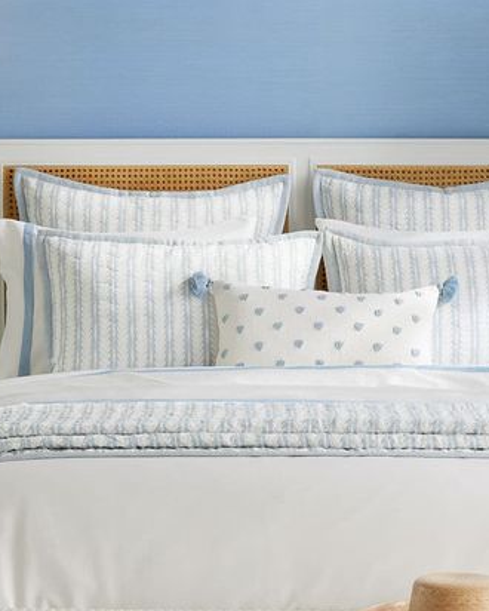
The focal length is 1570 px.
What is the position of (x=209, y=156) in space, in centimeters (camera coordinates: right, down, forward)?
(-10, -41, 434)

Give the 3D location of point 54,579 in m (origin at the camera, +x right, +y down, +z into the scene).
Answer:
(-0.33, 0.47, 2.71)

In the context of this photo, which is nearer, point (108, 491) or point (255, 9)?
point (108, 491)

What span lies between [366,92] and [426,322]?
0.90 m

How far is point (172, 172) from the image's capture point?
4334mm

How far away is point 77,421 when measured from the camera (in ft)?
9.35

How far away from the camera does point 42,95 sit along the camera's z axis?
4.38 m

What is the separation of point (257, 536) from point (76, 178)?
1862 millimetres

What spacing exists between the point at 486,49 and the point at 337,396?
1651 millimetres

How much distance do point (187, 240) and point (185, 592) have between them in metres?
1.53

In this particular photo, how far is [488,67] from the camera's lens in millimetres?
4384

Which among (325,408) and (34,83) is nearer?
(325,408)

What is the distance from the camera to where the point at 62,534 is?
272cm

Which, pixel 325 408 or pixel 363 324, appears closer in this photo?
pixel 325 408

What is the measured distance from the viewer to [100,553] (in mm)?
2713

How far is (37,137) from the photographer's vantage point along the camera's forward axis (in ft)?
14.4

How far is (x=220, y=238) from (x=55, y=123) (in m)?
0.64

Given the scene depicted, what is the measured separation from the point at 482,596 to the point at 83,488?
2.39 feet

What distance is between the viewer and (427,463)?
109 inches

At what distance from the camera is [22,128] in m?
4.38

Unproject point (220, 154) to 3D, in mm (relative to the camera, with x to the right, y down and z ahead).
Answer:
(-68, -418, 4339)
